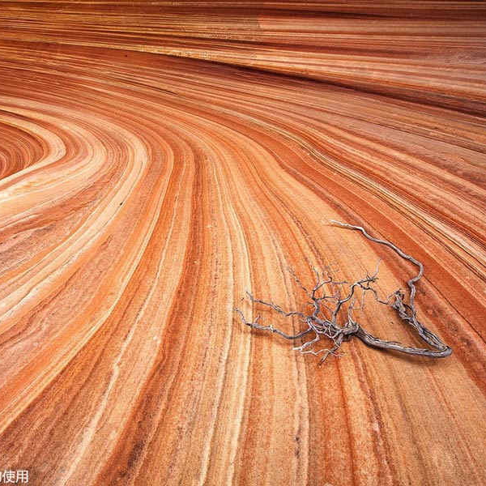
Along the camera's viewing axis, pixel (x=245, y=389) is 1.32 m out.
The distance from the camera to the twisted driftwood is 1.58 m.
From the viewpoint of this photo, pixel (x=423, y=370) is 1.34 m away.
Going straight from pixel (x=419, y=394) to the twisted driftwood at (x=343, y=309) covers 0.41 m.
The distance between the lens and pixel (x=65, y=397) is 1.30 m.
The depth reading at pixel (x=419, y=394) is 1.27 m.
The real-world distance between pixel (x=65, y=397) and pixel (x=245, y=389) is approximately 0.62 m.
